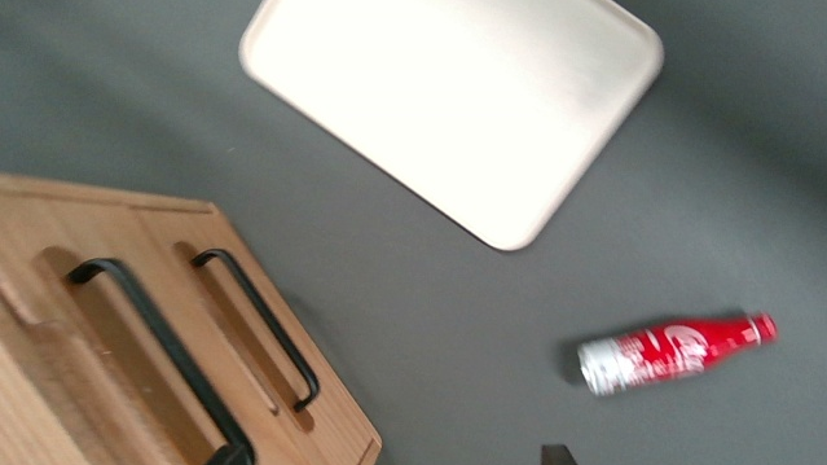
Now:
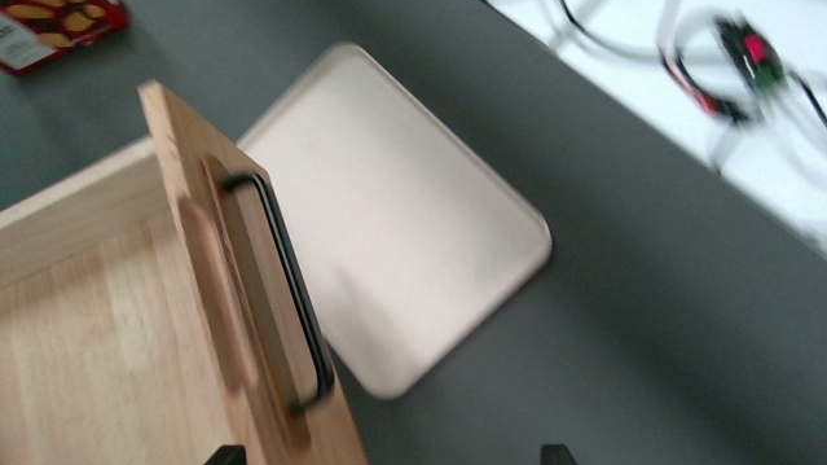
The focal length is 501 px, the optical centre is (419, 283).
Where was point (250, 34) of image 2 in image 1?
out of view
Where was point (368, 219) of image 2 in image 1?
[450, 66]
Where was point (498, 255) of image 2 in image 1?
[605, 78]
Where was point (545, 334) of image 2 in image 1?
[665, 151]
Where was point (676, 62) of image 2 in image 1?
out of view
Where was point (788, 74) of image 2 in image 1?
out of view
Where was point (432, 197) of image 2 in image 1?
[519, 26]
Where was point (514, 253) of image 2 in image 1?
[621, 72]
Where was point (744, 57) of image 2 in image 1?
out of view
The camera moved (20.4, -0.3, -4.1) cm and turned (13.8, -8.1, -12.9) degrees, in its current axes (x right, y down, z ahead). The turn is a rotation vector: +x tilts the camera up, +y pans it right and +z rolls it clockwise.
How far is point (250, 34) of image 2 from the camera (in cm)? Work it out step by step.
Match in image 1: out of view, so can't triangulate
Depth ~ 66.5 cm
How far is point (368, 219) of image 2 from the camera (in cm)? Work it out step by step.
Match in image 1: (450, 66)
Lens distortion: small
Without the rotation = (450, 66) rotated by (-13.8, 8.1, 12.9) degrees = (550, 213)
Shift in x = 550 - 368 = 182 px
Pixels from centre = 550 - 419 = 131 px
Depth = (focal length * move right - pixels from centre * move ahead) / shift = (501 * 20.4 - 131 * (-4.1)) / 182 = (10220.4 - (-537.1)) / 182 = 10757.5 / 182 = 59.1 cm
